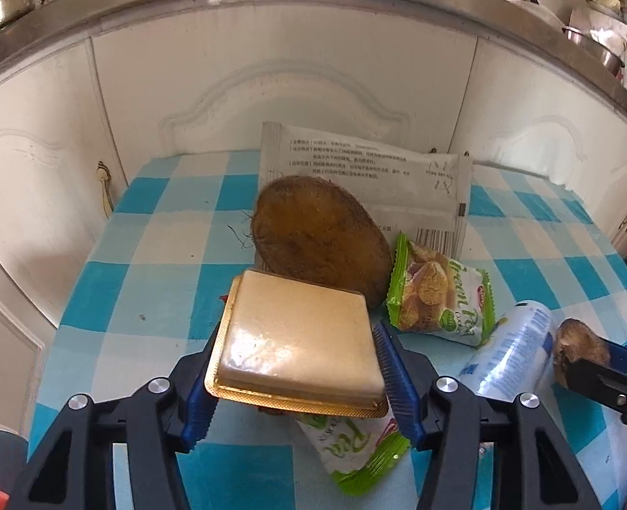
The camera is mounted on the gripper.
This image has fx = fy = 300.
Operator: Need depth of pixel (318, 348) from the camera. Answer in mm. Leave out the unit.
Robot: 94
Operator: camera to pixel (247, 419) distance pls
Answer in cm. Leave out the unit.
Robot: 12
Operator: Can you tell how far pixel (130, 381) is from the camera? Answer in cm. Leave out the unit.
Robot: 13
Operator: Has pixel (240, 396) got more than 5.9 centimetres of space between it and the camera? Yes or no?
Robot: yes
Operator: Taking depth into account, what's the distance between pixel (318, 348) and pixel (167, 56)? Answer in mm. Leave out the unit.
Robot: 282
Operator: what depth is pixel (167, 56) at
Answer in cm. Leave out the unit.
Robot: 21
